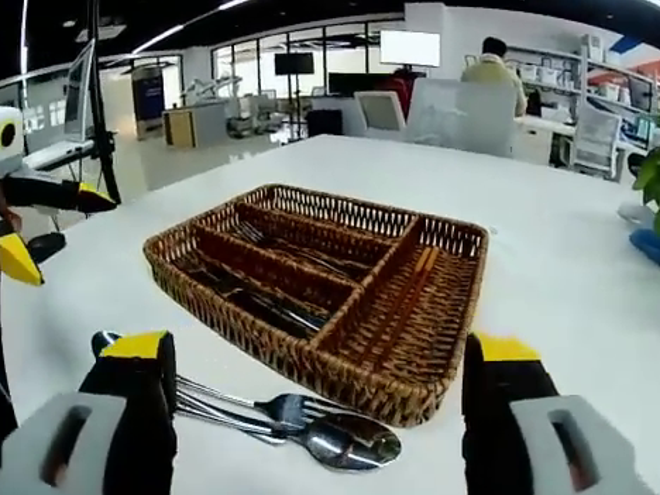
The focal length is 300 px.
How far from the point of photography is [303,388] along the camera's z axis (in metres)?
0.225

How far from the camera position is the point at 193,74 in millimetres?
4840

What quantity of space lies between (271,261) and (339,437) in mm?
192

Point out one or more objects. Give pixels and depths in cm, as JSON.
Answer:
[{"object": "spoons", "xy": [313, 433], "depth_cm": 18.0}, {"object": "basket", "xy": [398, 405], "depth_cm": 17.8}]

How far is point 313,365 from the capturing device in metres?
0.204

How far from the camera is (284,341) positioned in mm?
209

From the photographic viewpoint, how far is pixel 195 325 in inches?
11.11

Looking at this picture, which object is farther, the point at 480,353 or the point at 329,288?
the point at 329,288

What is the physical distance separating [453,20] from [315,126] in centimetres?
288.1

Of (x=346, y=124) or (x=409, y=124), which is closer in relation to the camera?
(x=409, y=124)

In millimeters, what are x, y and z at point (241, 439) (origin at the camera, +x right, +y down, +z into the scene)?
(-61, 144, 179)

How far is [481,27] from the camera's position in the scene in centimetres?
315.5

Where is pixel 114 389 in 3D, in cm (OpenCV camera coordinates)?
(-6.2, 4.6, 6.4)

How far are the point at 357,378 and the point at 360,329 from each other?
3.53 inches

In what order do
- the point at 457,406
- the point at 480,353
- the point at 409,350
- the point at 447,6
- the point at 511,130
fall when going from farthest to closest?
the point at 447,6
the point at 511,130
the point at 409,350
the point at 457,406
the point at 480,353

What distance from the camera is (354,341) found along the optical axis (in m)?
0.260

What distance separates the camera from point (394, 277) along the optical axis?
13.23 inches

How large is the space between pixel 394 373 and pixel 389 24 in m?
5.531
